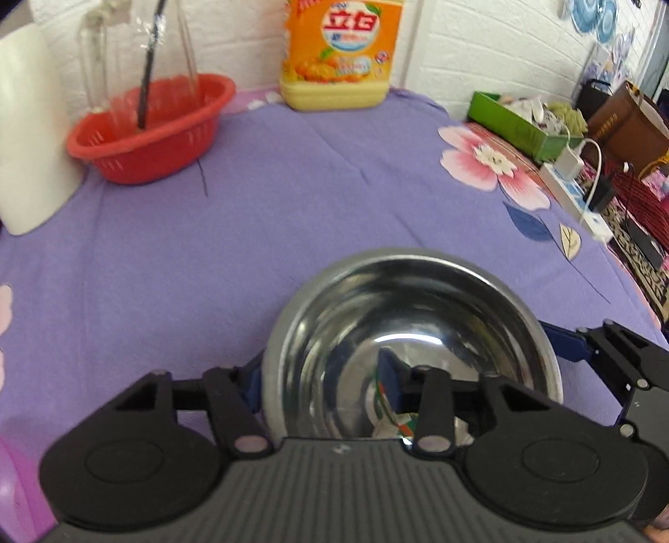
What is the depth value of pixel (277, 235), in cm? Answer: 22
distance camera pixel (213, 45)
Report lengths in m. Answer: 0.29
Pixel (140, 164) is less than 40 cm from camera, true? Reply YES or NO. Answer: YES
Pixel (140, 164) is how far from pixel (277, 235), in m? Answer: 0.14
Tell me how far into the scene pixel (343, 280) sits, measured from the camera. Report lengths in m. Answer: 0.14
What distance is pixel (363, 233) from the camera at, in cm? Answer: 23
